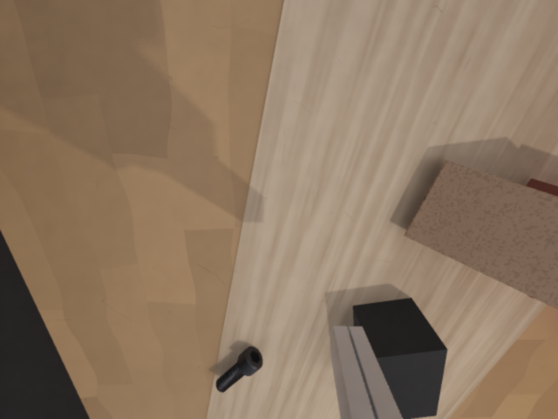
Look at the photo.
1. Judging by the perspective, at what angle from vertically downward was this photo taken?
24 degrees.
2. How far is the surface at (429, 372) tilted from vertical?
90 degrees.
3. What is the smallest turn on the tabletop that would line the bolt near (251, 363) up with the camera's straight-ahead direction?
43 degrees.
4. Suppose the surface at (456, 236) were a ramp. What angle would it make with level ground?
36 degrees.
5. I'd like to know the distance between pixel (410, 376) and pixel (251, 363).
11.4 centimeters.
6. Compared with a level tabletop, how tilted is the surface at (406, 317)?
90 degrees.
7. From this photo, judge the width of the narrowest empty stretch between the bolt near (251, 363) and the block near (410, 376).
7.8 centimeters.
